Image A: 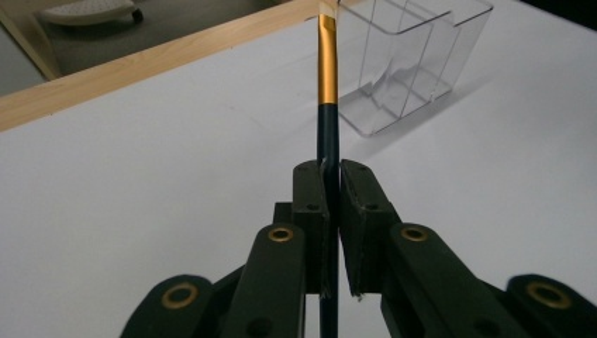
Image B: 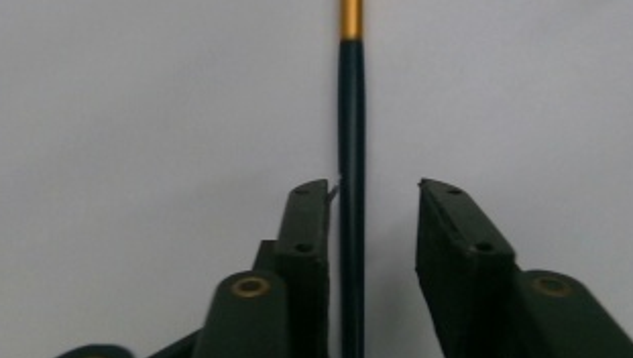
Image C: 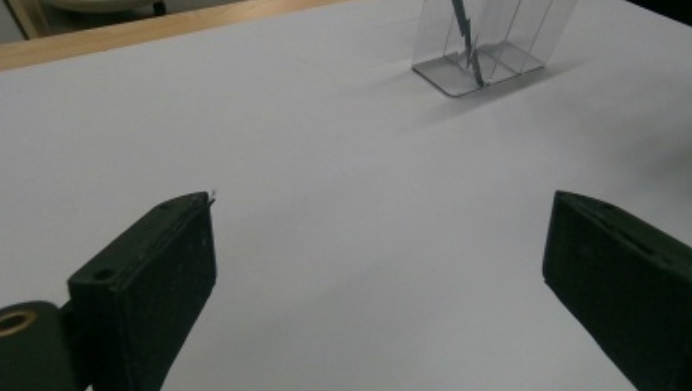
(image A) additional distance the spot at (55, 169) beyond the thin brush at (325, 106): 0.17 m.
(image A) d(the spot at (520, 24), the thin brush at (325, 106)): 0.45 m.
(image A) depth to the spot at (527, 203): 0.24 m.
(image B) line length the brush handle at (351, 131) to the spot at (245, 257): 0.05 m.
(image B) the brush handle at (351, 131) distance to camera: 0.13 m.
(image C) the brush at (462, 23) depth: 0.30 m.
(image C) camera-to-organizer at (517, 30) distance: 0.32 m.
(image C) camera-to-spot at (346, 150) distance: 0.29 m.
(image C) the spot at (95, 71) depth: 0.33 m.
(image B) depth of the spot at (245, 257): 0.12 m.
